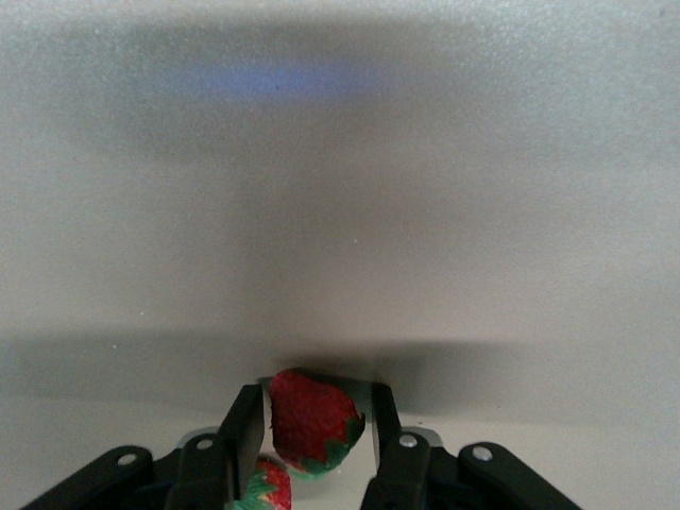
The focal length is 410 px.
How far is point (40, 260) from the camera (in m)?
0.14
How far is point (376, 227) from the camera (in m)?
0.12
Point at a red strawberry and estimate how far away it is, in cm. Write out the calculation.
Pixel: (317, 424)
Endpoints: (275, 376), (341, 460)
Span in the image = sqrt((341 - 275)^2 + (460 - 376)^2) = 107 px
True span: about 3.6 cm
Depth = focal length * true span / span in the image = 410 * 3.6 / 107 = 13.8 cm
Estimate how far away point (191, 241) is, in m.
0.13
